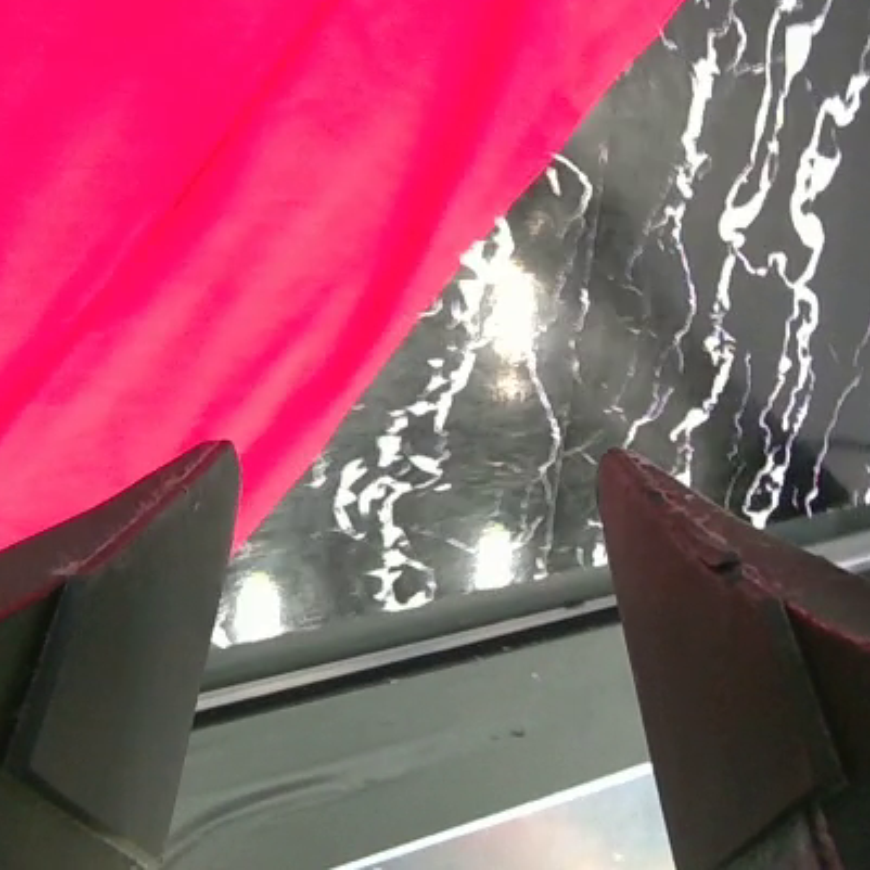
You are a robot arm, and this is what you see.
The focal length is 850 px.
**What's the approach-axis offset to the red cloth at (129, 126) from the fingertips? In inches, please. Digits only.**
5.7

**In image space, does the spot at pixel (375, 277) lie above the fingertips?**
yes

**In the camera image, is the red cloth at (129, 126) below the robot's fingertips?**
no

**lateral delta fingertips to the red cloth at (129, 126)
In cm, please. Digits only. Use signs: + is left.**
9.3

